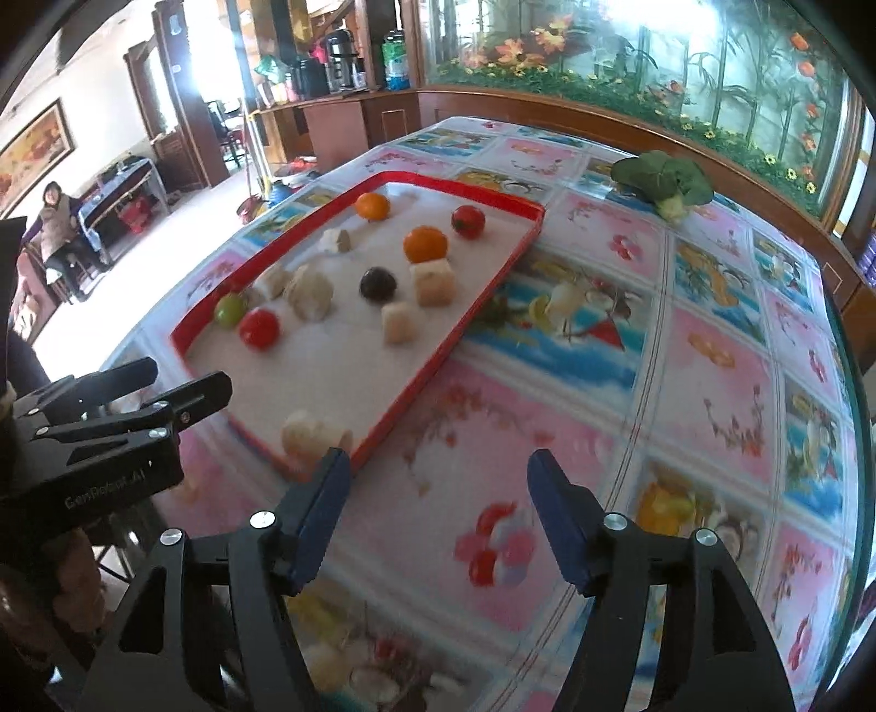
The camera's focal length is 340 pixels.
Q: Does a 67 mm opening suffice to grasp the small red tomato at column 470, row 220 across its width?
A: Yes
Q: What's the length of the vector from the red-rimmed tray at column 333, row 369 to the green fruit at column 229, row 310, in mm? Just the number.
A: 114
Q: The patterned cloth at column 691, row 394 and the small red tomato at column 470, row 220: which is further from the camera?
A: small red tomato
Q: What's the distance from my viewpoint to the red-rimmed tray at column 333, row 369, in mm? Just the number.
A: 215
